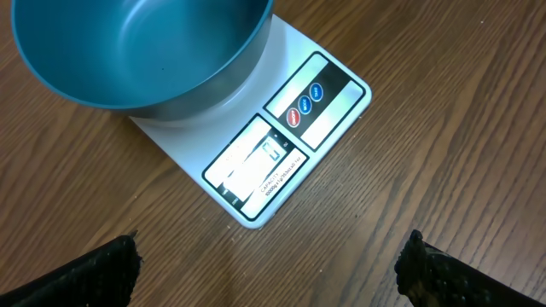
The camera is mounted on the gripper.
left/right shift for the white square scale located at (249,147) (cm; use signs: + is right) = -1.9
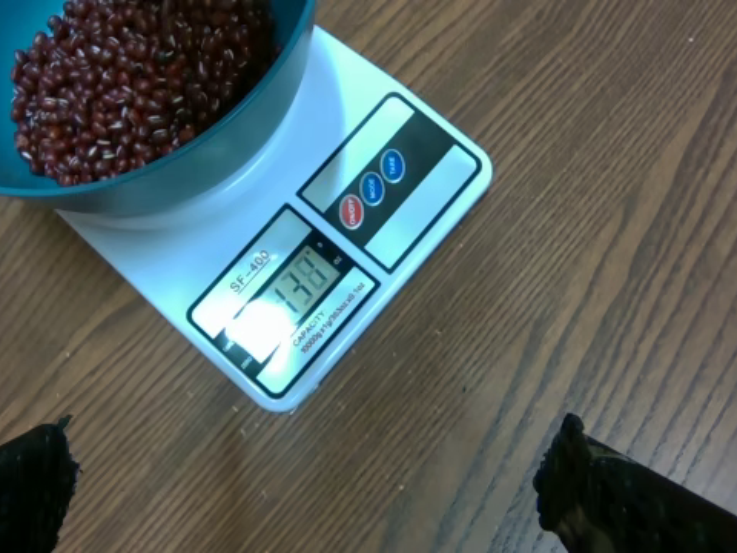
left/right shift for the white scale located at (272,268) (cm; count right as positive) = -1.9
